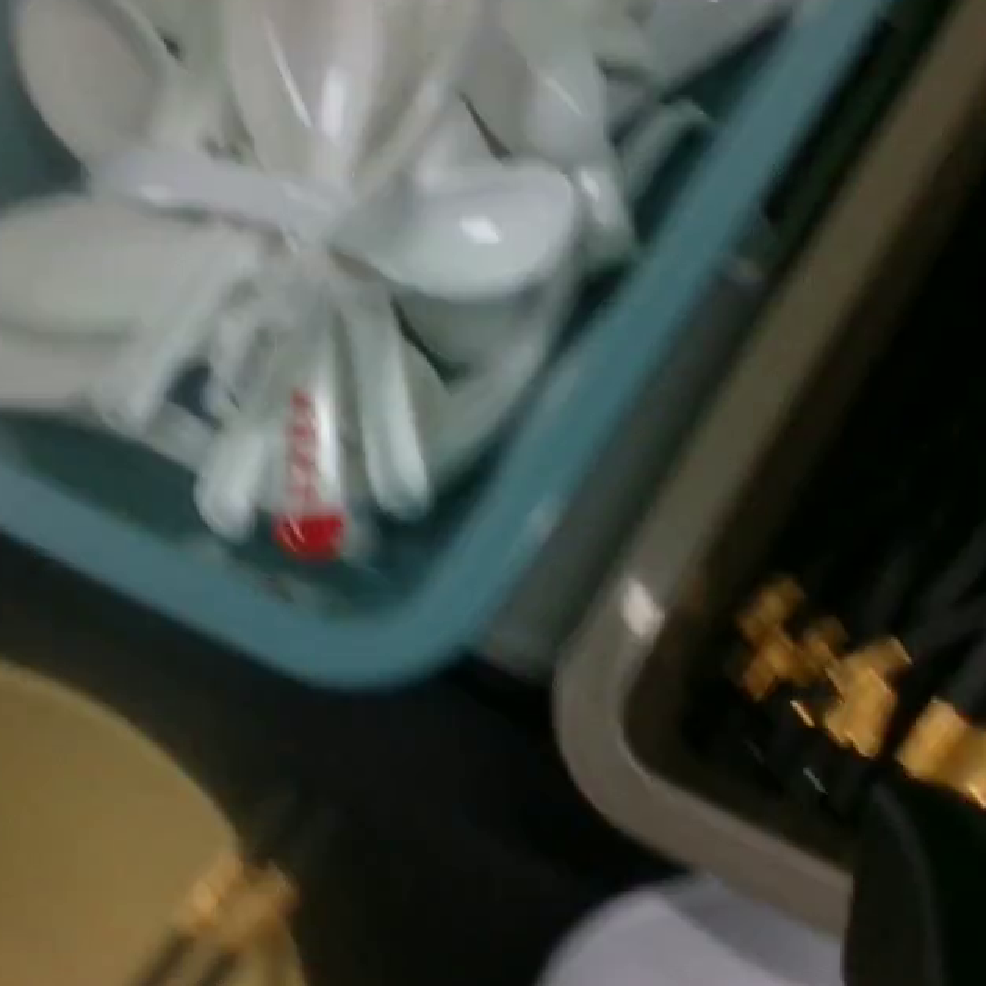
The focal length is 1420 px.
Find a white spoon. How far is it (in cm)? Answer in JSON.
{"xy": [96, 61], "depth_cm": 38.2}
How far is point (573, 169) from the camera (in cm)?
36.7
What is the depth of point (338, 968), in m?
0.37
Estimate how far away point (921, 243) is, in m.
0.35
